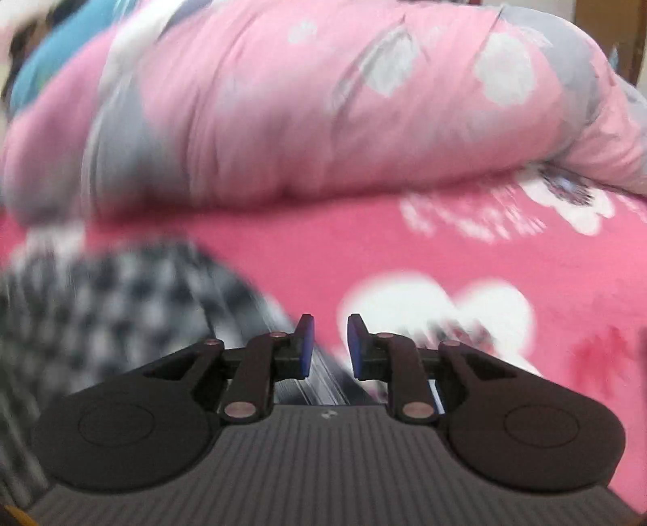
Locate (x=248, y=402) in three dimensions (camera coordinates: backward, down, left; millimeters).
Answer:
(-63, 29, 18)

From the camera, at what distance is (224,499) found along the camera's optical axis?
0.04 meters

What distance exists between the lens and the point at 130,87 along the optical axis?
0.753ft

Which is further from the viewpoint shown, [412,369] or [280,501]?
[412,369]

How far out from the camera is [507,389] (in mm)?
61

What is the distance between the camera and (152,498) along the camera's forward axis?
34 millimetres

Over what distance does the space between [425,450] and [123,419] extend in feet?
0.21

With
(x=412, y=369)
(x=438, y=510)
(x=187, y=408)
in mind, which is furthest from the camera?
(x=412, y=369)

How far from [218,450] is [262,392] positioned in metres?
0.02

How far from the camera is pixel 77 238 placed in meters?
0.34

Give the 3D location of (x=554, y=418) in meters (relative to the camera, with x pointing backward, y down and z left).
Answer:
(-0.050, 0.033, -0.052)

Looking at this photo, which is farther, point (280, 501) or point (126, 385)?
point (126, 385)

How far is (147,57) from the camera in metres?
0.22

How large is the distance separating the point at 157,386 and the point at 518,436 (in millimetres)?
84

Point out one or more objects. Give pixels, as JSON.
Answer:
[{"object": "large white heart", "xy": [437, 307]}]

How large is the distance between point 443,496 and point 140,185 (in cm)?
36.4

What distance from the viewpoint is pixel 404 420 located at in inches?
2.29

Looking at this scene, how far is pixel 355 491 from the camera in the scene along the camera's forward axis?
4.0 centimetres
